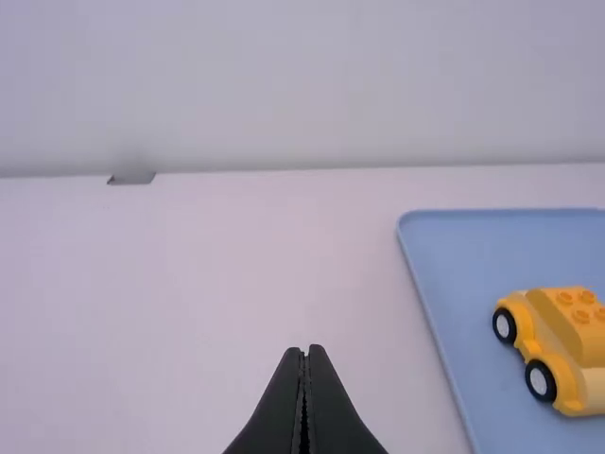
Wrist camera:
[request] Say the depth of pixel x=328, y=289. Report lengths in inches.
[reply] 13.9 in.
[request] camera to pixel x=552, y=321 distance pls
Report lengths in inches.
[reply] 10.2 in.
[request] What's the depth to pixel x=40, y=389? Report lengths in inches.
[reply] 10.8 in.
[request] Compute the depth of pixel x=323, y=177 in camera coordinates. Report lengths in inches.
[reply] 21.1 in.
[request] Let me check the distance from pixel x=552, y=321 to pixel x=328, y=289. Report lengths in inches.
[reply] 7.1 in.
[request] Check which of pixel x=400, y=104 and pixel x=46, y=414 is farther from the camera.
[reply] Pixel x=400, y=104.
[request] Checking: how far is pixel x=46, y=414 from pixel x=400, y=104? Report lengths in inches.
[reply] 20.5 in.
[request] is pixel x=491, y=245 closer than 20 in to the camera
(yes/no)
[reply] Yes.
